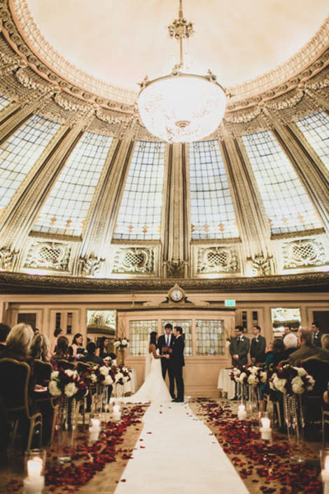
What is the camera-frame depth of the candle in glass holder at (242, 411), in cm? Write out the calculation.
Opposite edges: (240, 403), (242, 420)
True size parallel to the image plane ≈ 30.5 cm
Size in the image = √((242 − 240)² + (420 − 403)²) = 17 px
Focal length ≈ 400 px
Distance from the camera = focal length × true size ÷ size in the image = 400 × 30.5 ÷ 17 = 717.6 cm
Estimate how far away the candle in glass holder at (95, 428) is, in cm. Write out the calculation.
Opposite edges: (95, 417), (94, 442)
True size parallel to the image plane ≈ 33.4 cm
Size in the image = √((95 − 94)² + (442 − 417)²) = 25 px
Distance from the camera = focal length × true size ÷ size in the image = 400 × 33.4 ÷ 25 = 534.4 cm
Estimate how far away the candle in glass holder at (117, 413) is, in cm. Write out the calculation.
Opposite edges: (116, 403), (116, 420)
True size parallel to the image plane ≈ 30.7 cm
Size in the image = 420 − 403 = 17 px
Distance from the camera = focal length × true size ÷ size in the image = 400 × 30.7 ÷ 17 = 722.4 cm
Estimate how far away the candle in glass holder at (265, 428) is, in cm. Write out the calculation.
Opposite edges: (265, 416), (265, 441)
True size parallel to the image plane ≈ 33.1 cm
Size in the image = 441 − 416 = 25 px
Distance from the camera = focal length × true size ÷ size in the image = 400 × 33.1 ÷ 25 = 529.6 cm
